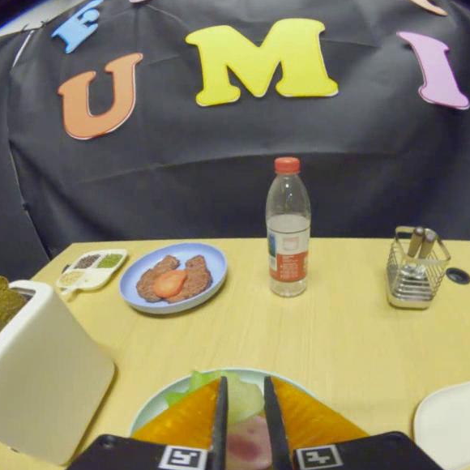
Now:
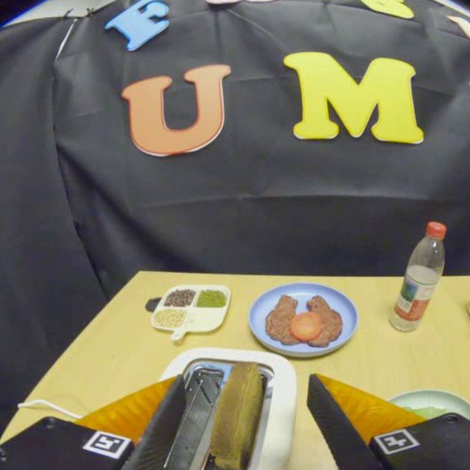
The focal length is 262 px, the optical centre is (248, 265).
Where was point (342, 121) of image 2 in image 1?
[243, 83]
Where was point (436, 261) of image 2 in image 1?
[297, 205]
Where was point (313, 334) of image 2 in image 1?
[172, 291]
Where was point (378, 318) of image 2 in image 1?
[257, 278]
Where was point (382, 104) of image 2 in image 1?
[286, 61]
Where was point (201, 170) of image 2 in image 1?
[120, 147]
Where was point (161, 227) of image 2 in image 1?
[90, 202]
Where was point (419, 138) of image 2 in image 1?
[332, 90]
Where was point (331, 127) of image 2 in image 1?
[232, 91]
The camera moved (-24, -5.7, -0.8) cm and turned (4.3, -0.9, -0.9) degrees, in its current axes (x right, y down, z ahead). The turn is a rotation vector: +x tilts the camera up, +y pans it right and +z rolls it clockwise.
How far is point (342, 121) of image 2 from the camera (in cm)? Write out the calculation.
In image 1: (243, 83)
Lens distortion: too large to triangulate
Depth by eye ≈ 54.8 cm
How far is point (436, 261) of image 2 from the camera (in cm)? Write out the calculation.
In image 1: (297, 205)
Lens distortion: too large to triangulate
Depth by eye ≈ 34.5 cm
